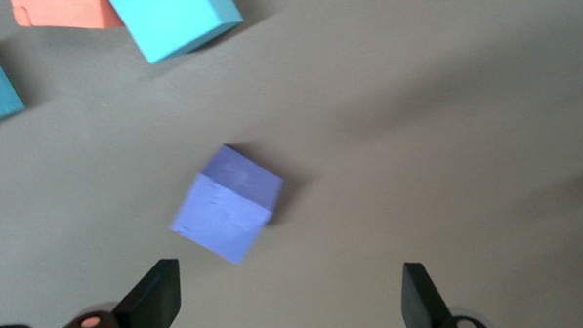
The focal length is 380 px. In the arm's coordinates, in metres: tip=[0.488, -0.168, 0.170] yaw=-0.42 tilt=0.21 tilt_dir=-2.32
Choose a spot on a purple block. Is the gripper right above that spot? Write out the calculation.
Purple block: pixel (229, 204)
Spot straight below the gripper: (317, 151)
Gap right in the image ≈ -0.065 m
Gap up in the image ≈ -0.024 m
Image right, in the arm's axes = (cos(yaw), sin(yaw)) = (cos(-0.42), sin(-0.42)) = (0.913, -0.408)
Image up, in the arm's axes = (-sin(yaw), cos(yaw)) = (0.408, 0.913)
Move = gap right × image right + gap up × image up = -0.065 × (0.913, -0.408) + (-0.024) × (0.408, 0.913) = (-0.069, 0.005) m
Target = tip + move = (0.488, -0.168) + (-0.069, 0.005) = (0.419, -0.163) m
Distance to move = √((-0.069)² + 0.005²) = 0.069 m
Lined up (within 0.02 m)? 0.069 ≥ 0.02, so no
